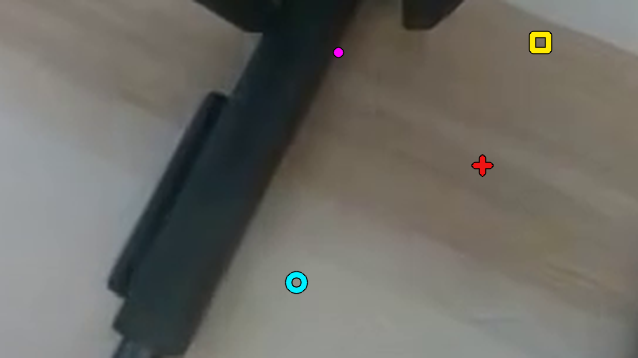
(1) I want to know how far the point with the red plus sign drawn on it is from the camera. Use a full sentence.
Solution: The camera is 102 mm from the point with the red plus sign drawn on it.
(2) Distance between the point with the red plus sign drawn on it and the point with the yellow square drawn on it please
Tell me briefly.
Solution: Roughly 20 mm in a straight line.
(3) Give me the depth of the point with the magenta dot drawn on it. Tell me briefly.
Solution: 108 mm.
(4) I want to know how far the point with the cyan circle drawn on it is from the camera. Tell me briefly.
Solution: 104 mm.
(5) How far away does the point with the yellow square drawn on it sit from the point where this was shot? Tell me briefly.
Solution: 104 mm.
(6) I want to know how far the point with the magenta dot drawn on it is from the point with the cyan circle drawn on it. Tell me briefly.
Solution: Somewhere around 32 mm.
